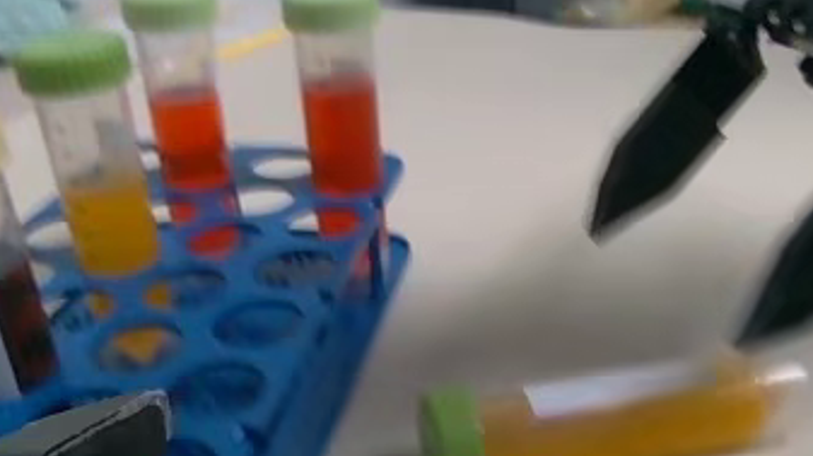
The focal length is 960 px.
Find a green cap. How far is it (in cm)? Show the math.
Pixel: (73, 61)
Edges: (17, 74), (126, 52)
Span in the image = √((126 - 17)² + (74 - 52)²) = 111 px
True span ≈ 3.1 cm
Depth = focal length × true span / span in the image = 960 × 3.1 / 111 = 26.8 cm
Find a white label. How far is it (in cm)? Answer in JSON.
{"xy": [618, 387], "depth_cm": 27.3}
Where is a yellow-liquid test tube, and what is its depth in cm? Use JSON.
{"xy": [548, 435], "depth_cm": 26.4}
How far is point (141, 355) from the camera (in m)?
0.276
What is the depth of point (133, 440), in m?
0.093
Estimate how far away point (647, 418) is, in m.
0.271
